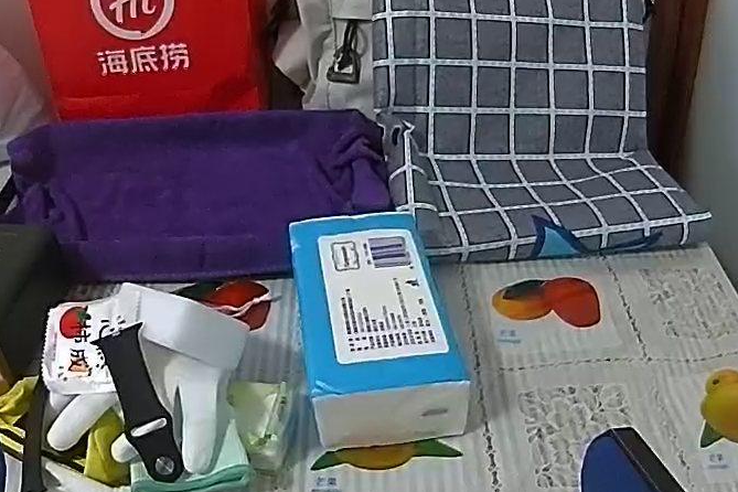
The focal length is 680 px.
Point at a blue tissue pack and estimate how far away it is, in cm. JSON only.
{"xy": [381, 323], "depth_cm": 39.1}
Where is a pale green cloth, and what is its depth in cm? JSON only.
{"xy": [259, 423], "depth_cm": 37.8}
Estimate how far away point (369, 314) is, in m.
0.397
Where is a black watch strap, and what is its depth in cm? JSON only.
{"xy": [143, 400], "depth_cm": 36.2}
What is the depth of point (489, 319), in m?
0.465
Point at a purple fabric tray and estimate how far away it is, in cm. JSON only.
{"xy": [193, 189], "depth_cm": 61.8}
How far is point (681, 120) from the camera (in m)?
0.744
